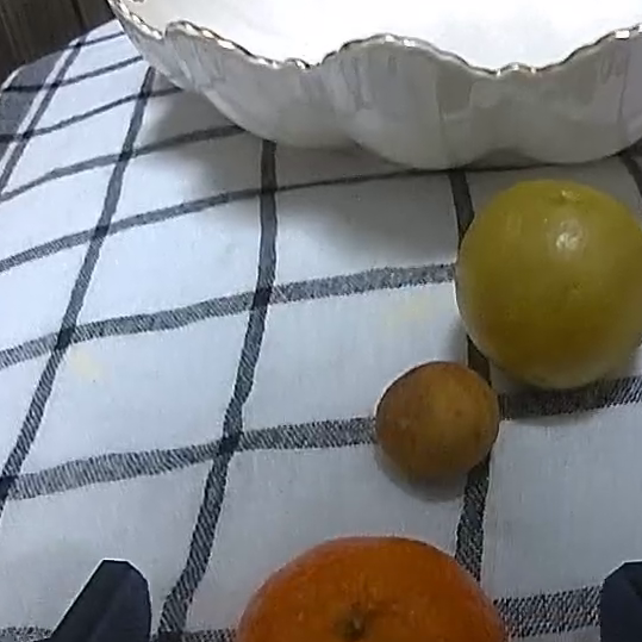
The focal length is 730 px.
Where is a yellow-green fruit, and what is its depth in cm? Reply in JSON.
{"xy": [556, 275], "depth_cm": 14.4}
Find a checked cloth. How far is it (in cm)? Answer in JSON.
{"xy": [139, 329], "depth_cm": 20.4}
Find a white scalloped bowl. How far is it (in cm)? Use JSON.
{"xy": [417, 17], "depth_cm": 32.9}
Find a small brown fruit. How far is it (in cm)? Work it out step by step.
Location: (437, 421)
Opposite edges: (394, 465), (481, 378)
Size in the image = sqrt((481 - 394)**2 + (465 - 378)**2) = 123 px
Physical size ~ 2.5 cm
Distance = focal length * physical size / size in the image = 730 * 2.5 / 123 = 14.8 cm
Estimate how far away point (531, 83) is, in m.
0.168
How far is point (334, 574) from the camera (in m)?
0.110
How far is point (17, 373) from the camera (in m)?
0.198
